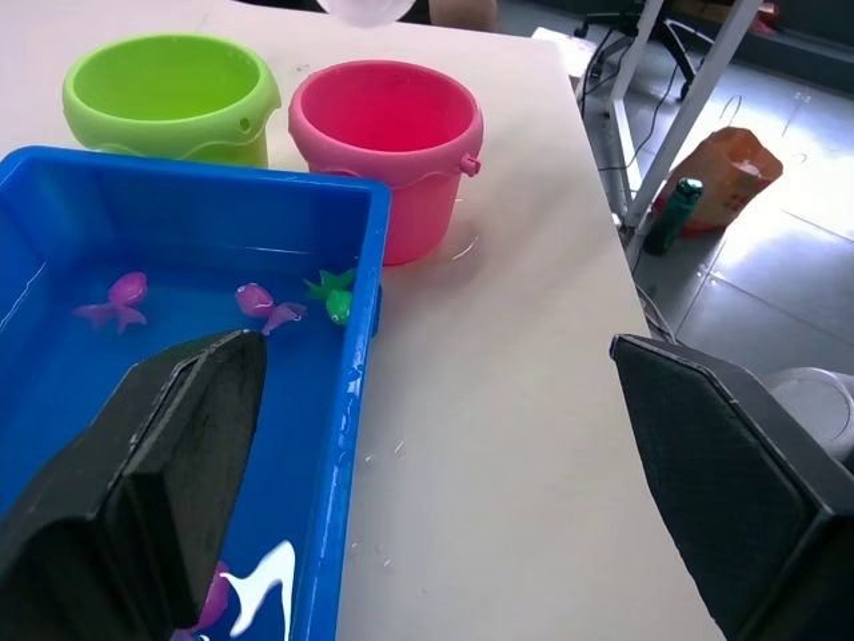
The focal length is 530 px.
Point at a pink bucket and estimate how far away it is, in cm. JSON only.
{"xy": [395, 123], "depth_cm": 34.8}
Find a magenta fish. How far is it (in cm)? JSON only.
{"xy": [256, 303], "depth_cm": 28.2}
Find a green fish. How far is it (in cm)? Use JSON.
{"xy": [334, 286], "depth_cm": 28.6}
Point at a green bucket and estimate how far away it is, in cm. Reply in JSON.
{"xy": [191, 96], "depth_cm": 34.2}
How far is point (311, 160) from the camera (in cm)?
28.1
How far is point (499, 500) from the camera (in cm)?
24.5
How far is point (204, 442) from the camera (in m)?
0.070
